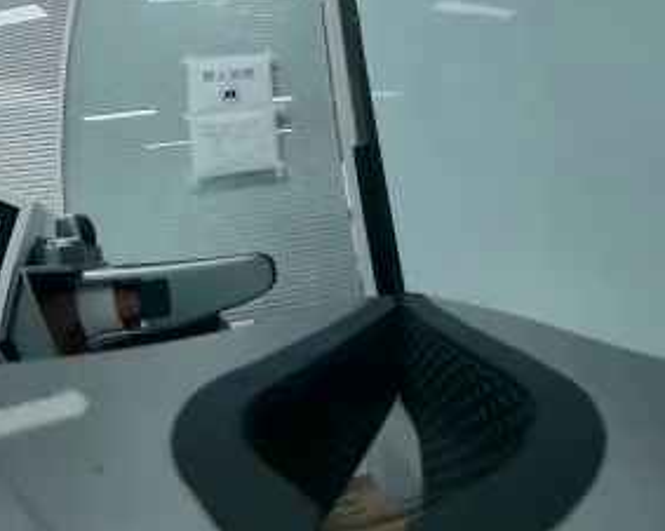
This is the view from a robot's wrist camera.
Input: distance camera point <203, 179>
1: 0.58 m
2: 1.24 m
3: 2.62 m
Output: 2
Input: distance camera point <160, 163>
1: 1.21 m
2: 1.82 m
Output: 1
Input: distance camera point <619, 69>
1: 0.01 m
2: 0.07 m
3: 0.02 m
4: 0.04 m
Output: 2
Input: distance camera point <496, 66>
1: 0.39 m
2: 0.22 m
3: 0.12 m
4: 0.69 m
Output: 3
